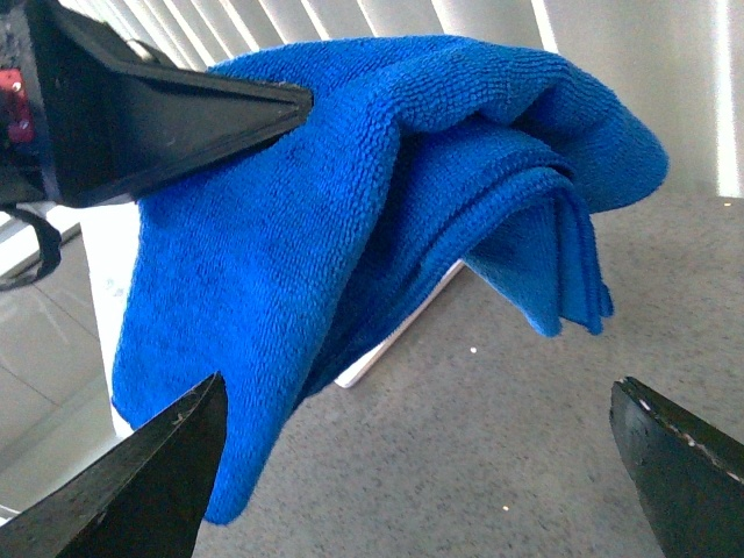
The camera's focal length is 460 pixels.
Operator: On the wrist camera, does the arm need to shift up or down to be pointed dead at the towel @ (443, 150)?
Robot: up
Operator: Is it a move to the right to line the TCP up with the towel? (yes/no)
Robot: yes
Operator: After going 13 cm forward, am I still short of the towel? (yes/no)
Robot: no
